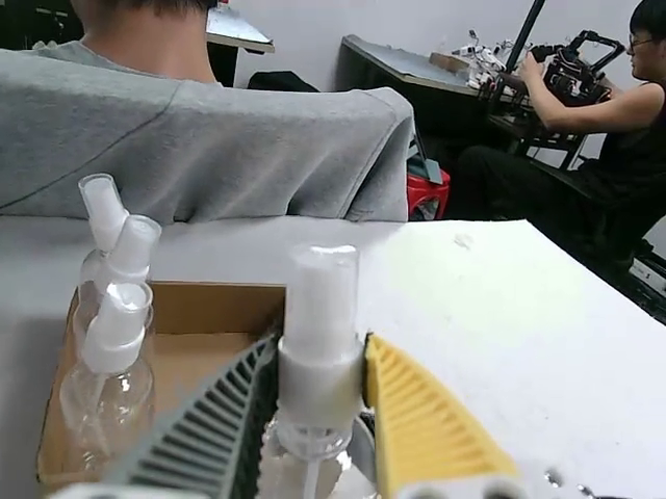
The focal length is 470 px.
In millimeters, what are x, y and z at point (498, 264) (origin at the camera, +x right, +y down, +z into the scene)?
(218, 19, 624)

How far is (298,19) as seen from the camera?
221.6cm

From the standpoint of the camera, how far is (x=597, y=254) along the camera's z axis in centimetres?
154.3

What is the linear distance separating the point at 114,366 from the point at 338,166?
0.332 meters

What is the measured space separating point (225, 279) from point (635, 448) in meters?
0.395

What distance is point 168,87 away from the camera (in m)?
0.323

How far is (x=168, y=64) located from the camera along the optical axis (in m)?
0.442

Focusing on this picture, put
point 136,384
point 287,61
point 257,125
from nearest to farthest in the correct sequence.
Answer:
1. point 136,384
2. point 257,125
3. point 287,61

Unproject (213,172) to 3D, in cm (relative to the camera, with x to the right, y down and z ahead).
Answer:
(-10.7, -6.9, 41.6)

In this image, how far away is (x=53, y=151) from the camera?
342 mm

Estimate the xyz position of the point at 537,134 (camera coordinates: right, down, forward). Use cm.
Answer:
(75.7, -43.3, 176.0)

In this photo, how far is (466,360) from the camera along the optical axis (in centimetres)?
44.6

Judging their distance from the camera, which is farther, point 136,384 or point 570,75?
point 570,75

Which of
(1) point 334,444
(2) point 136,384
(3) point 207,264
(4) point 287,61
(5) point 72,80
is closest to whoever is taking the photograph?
(1) point 334,444

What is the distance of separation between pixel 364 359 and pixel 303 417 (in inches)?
0.88

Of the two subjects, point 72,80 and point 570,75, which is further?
point 570,75

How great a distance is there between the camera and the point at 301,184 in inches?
20.53

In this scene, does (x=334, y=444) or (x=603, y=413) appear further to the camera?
(x=603, y=413)

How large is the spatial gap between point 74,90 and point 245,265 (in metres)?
0.230

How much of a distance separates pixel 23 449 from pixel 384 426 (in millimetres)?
283

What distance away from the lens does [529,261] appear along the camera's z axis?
65.2 centimetres

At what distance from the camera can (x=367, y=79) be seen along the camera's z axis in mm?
2324

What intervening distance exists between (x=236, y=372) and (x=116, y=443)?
0.570 ft
